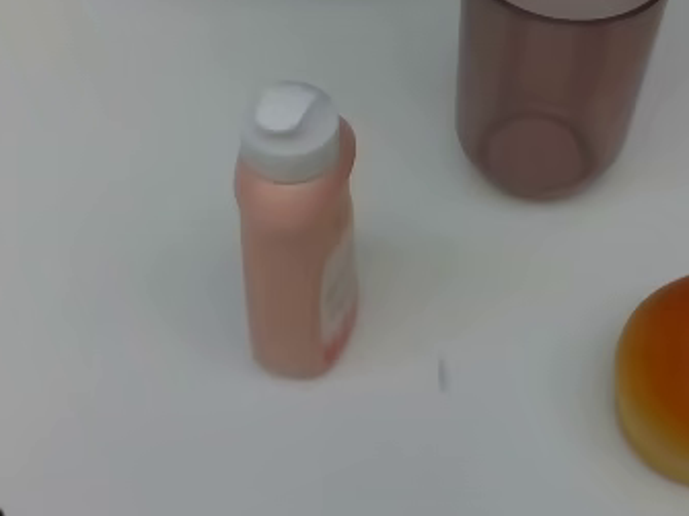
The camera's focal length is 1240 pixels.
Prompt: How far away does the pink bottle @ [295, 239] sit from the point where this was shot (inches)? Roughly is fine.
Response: About 14in.

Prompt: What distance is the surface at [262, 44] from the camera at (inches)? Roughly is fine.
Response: 20in or so.

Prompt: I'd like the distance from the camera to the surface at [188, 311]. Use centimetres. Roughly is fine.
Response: The depth is 44cm.

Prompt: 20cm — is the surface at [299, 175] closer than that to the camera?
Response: no

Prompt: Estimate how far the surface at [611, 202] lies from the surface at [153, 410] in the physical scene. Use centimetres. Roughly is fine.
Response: approx 18cm

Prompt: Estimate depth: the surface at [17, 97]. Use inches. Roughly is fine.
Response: Estimated at 19in.

